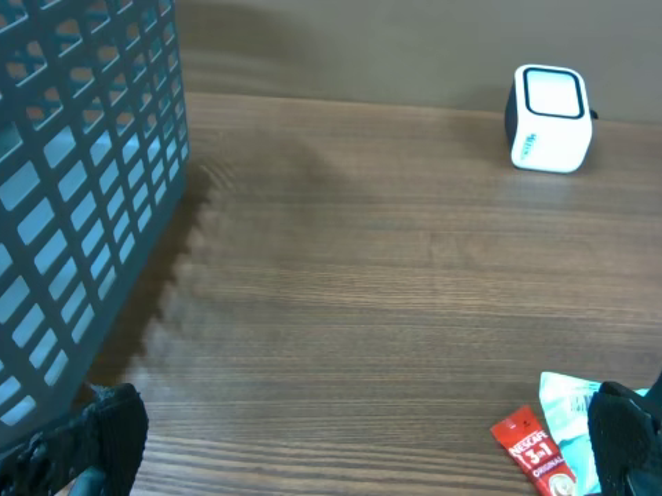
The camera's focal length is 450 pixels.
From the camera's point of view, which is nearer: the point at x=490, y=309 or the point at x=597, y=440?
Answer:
point at x=597, y=440
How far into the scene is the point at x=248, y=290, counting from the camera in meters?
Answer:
0.398
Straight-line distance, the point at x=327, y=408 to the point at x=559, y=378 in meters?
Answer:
0.174
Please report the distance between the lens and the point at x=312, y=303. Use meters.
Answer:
0.387
